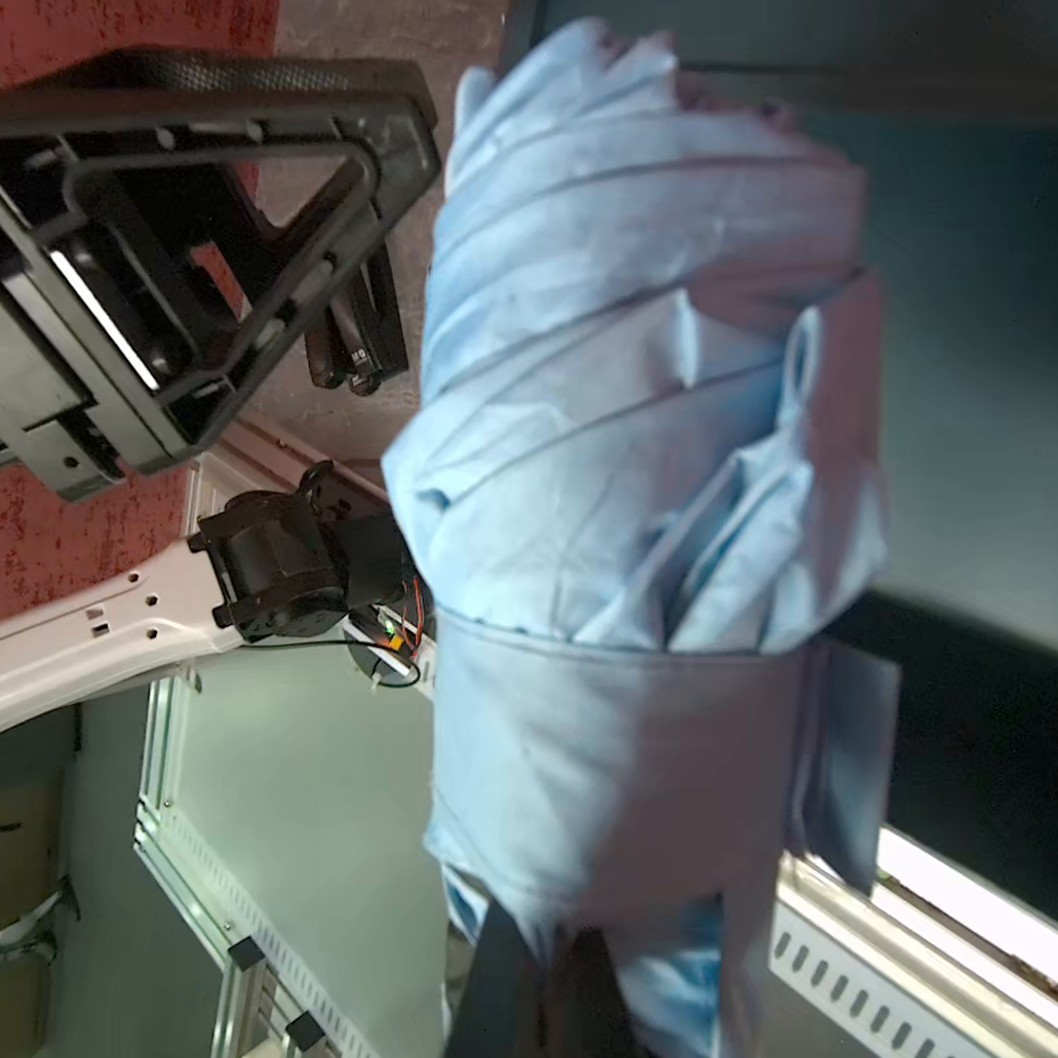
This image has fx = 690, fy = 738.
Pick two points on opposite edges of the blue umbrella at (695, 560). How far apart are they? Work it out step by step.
True size ~ 5.6 cm
Edges: (422, 572), (884, 552)
Apparent size = sqrt((884 - 422)**2 + (572 - 552)**2) = 462 px
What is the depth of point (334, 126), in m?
0.133
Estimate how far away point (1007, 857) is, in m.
0.154
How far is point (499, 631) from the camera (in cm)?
8.2
